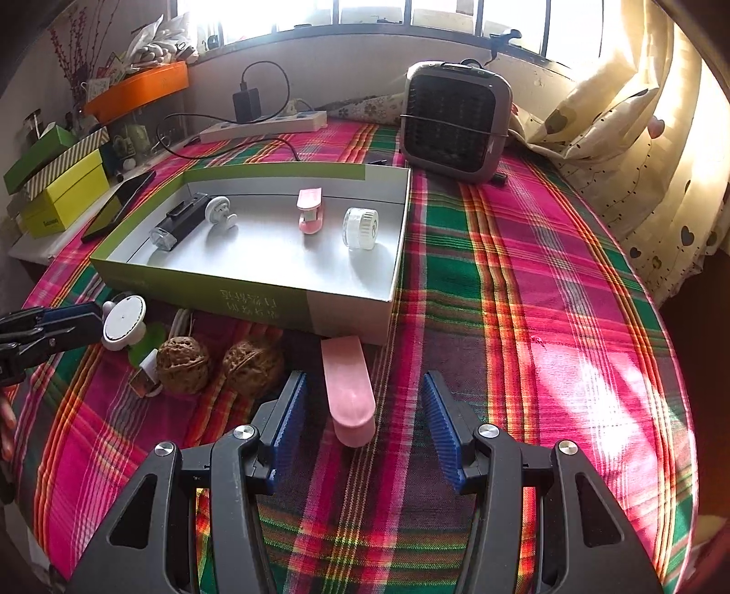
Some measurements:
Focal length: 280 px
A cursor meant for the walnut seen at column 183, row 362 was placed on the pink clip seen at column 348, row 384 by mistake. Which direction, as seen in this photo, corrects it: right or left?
left

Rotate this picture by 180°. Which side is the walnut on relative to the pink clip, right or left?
right

